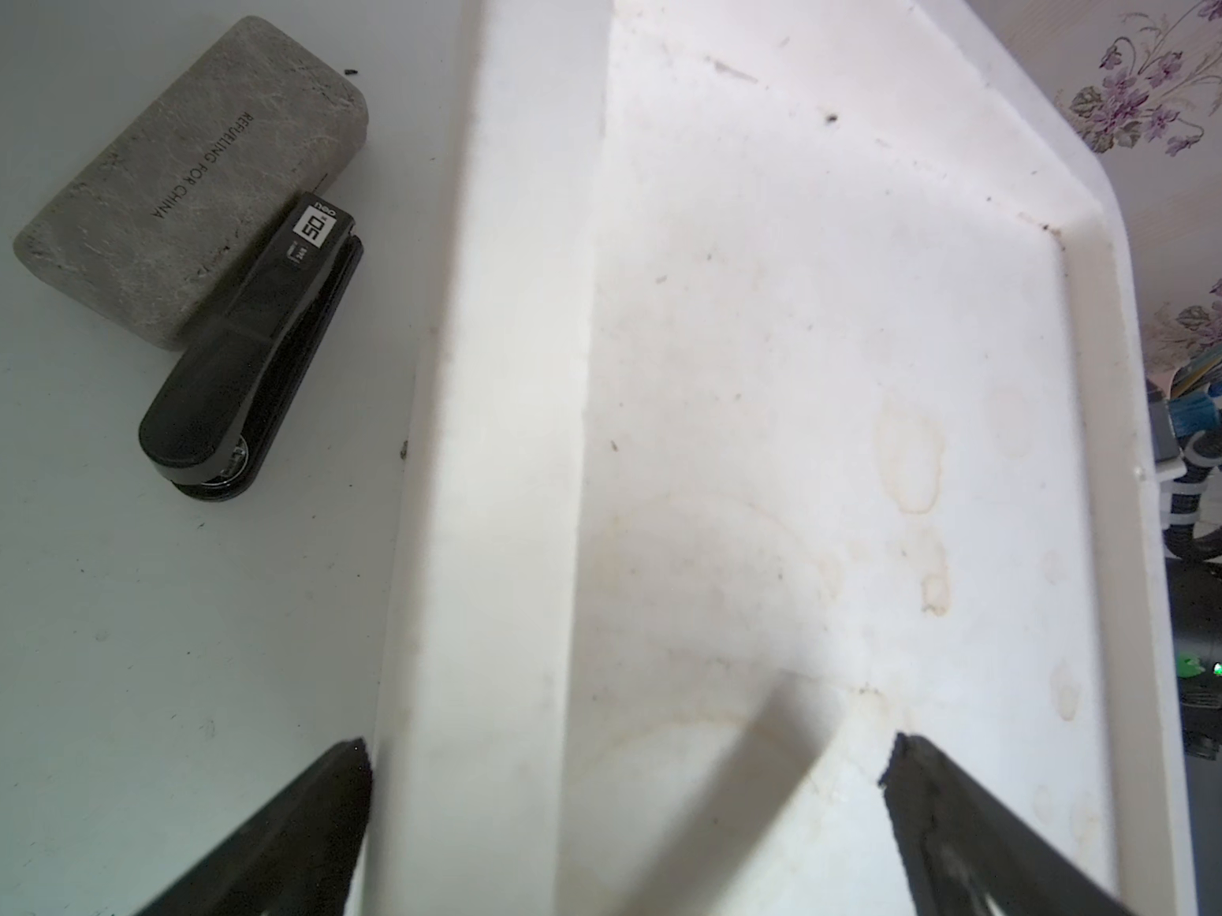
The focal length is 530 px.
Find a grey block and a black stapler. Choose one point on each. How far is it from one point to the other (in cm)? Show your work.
Grey block: pixel (147, 238), depth ≈ 24.2 cm
Black stapler: pixel (221, 405), depth ≈ 22.5 cm
Offset across the image ≈ 8.7 cm
Depth offset = 24.2 - 22.5 = 1.7 cm
Distance = sqrt(offset across the image^2 + depth offset^2) = sqrt(8.7^2 + 1.7^2) = 8.9 cm
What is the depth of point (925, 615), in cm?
12.7
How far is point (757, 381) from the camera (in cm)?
10.9
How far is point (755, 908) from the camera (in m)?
0.104
